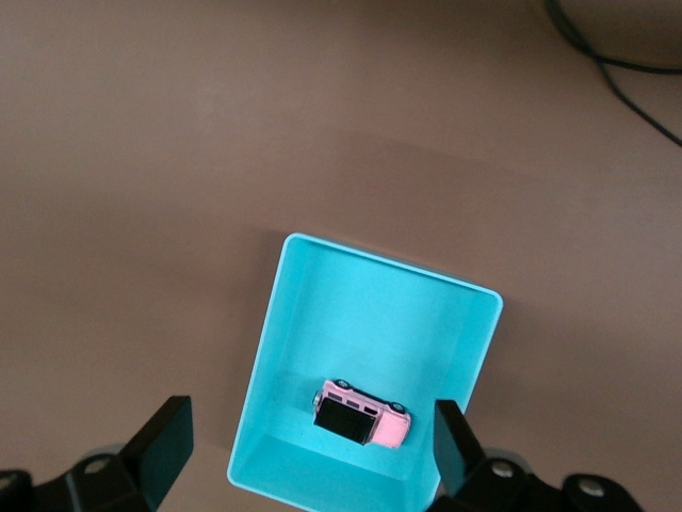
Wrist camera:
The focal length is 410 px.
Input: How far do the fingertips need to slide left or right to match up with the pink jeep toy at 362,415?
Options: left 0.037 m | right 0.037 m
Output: right 0.037 m
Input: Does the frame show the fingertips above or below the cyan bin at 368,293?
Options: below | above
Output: below
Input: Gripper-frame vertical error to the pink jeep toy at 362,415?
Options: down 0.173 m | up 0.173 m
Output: down 0.173 m
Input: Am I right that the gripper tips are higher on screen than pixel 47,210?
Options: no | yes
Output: no
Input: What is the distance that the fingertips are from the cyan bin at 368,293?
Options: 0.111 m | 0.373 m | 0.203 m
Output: 0.373 m
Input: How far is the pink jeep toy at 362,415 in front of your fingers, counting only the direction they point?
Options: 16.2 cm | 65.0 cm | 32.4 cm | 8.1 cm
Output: 32.4 cm
